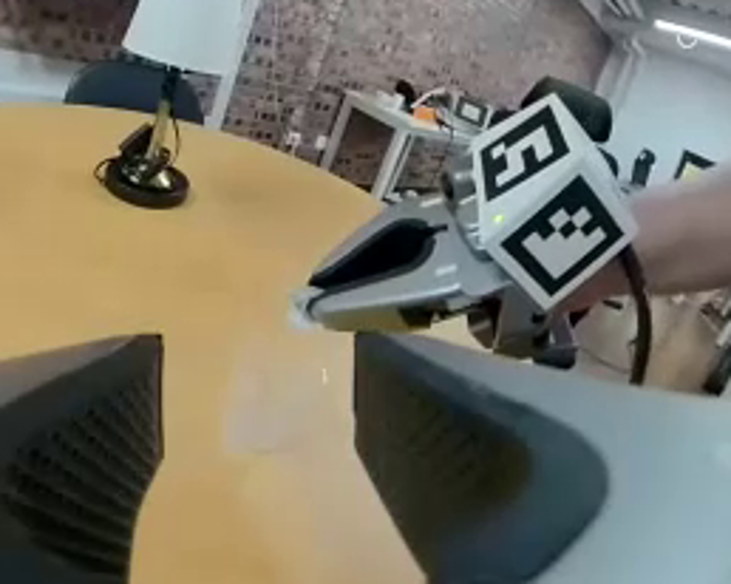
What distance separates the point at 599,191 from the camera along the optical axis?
0.19m

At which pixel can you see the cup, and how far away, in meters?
[276, 398], 0.392 meters

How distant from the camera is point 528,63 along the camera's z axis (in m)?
4.00

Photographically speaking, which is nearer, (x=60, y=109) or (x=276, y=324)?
(x=276, y=324)

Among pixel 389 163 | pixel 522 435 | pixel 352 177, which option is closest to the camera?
pixel 522 435

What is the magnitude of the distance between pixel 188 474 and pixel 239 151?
2.383 ft

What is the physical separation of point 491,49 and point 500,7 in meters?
0.39

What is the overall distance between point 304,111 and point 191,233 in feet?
7.45

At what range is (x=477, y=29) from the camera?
317.9 centimetres

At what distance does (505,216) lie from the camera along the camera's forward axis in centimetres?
20.3

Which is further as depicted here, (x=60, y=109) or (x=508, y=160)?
(x=60, y=109)

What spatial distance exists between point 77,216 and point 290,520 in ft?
1.35

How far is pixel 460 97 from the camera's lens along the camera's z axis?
8.721ft

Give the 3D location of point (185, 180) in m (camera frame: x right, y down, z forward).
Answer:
(-0.274, -0.162, 0.602)

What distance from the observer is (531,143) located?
216 millimetres

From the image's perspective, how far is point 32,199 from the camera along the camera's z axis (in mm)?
427

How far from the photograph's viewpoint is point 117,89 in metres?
1.01

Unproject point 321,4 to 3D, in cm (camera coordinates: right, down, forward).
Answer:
(-20.2, -166.4, 211.6)
